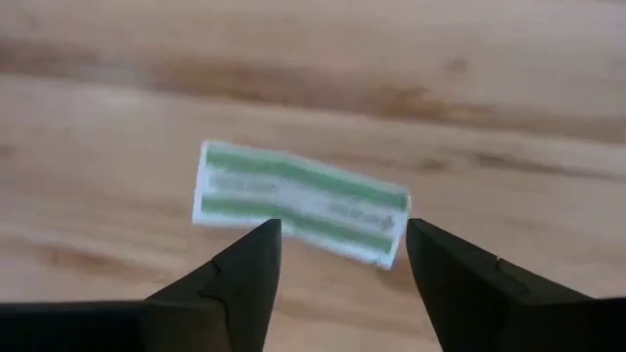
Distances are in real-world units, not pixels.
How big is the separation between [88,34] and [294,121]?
103 mm

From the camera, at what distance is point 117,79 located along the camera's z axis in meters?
0.144

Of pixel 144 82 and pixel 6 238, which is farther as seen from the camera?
pixel 6 238

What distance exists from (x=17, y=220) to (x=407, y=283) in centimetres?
21.8

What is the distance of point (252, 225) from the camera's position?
14.9cm

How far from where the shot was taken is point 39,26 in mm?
145

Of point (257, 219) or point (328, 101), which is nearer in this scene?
point (328, 101)

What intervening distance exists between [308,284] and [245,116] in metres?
0.083

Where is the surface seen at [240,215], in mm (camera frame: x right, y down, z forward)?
(-37, 18, 148)

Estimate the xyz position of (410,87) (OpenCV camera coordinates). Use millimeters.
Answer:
(34, -33, 119)

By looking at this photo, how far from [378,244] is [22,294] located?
224mm

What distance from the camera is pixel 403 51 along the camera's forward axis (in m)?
0.116

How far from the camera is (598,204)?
116 millimetres

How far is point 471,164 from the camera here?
122 millimetres

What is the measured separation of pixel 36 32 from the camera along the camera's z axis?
0.480ft

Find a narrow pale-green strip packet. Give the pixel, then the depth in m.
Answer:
[297, 199], 0.141 m

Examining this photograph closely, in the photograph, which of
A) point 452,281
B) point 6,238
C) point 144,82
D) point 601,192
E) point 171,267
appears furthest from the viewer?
point 6,238

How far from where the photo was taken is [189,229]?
157 millimetres
